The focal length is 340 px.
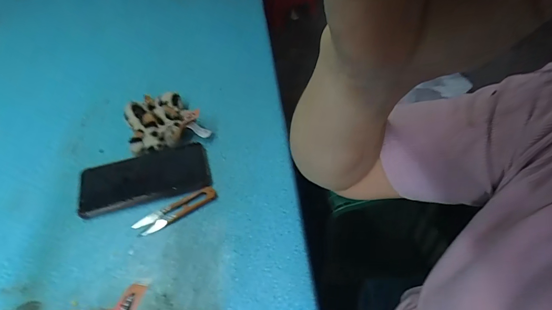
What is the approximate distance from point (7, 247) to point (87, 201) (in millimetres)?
100

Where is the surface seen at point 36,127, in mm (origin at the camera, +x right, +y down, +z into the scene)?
(-384, -43, 552)

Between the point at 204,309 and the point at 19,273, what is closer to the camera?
the point at 204,309

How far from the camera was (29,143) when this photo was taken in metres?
0.53

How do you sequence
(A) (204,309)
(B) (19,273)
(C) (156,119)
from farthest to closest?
(C) (156,119) > (B) (19,273) > (A) (204,309)

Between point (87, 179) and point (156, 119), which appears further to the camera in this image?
point (156, 119)

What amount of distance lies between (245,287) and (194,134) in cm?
23.3

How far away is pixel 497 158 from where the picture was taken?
0.23 meters

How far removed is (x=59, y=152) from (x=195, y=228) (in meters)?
0.26

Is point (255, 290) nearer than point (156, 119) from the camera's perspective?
Yes

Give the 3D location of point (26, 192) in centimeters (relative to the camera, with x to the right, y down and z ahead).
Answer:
(-34.0, 5.1, 46.9)

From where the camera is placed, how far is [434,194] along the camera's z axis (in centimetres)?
28.2

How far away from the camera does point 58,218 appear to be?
1.422 feet

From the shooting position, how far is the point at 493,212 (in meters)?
0.24

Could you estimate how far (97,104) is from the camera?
0.57 meters

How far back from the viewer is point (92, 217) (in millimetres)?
429

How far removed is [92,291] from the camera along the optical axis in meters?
0.37

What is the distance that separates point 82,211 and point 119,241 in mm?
69

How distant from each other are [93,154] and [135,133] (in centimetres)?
6.7

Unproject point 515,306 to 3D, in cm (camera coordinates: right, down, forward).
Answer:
(15.3, 9.7, 22.0)

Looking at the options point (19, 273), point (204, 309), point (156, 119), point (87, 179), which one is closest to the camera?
point (204, 309)

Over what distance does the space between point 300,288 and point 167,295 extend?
142mm

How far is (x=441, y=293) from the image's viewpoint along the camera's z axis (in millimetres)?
279
